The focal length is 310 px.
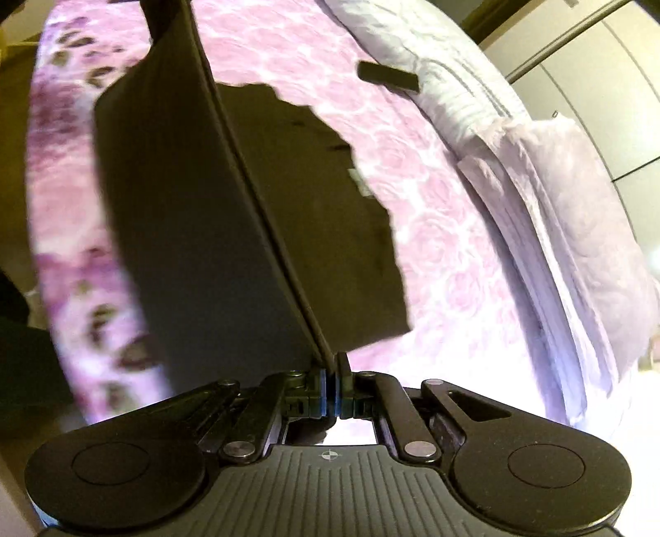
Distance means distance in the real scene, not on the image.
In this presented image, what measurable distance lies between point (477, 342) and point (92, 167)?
68.2 centimetres

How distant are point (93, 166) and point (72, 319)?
0.658ft

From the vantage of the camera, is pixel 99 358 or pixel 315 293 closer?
pixel 99 358

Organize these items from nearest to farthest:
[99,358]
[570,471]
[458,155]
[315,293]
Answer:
[570,471] → [99,358] → [315,293] → [458,155]

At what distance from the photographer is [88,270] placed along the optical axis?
277mm

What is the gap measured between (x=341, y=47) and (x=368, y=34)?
124 millimetres

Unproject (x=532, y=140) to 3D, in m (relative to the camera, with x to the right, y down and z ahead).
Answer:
(0.441, -0.337, 0.526)

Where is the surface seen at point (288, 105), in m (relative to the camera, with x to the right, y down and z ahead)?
(-0.082, -0.336, 0.483)

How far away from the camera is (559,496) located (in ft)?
0.117

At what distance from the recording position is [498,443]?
0.055m

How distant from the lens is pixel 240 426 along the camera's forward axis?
66 mm

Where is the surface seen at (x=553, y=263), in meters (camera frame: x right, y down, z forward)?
(0.488, -0.062, 0.562)

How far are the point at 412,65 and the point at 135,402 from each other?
926mm

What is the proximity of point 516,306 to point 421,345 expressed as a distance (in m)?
0.322

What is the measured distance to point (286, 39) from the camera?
0.550 m

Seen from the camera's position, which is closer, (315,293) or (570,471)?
(570,471)

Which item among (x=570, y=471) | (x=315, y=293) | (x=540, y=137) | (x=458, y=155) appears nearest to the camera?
(x=570, y=471)

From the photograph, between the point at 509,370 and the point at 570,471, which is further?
the point at 509,370

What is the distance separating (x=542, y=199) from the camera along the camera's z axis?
54.6 cm

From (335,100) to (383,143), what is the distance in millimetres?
136

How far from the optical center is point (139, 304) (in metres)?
0.288

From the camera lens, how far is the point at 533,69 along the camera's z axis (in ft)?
4.325

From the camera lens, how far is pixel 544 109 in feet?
4.599
